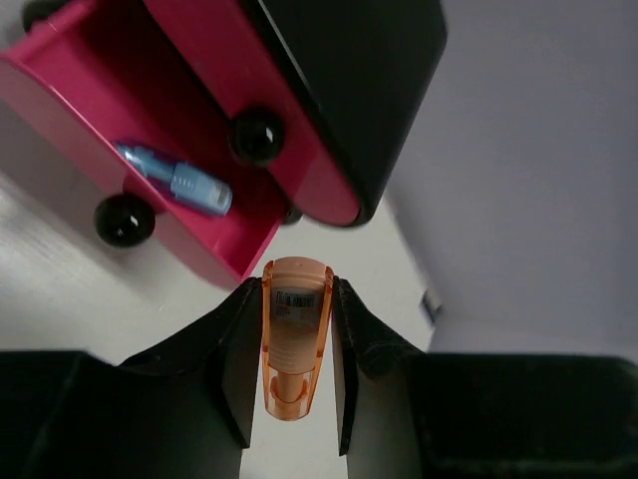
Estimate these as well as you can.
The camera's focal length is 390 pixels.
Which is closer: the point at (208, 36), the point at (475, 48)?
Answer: the point at (208, 36)
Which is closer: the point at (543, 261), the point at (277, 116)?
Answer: the point at (277, 116)
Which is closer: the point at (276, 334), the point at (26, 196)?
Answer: the point at (276, 334)
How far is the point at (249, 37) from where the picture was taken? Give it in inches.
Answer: 6.7 inches
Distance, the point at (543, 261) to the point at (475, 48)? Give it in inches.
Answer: 15.2 inches
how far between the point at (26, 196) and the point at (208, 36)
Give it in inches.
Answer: 6.7 inches
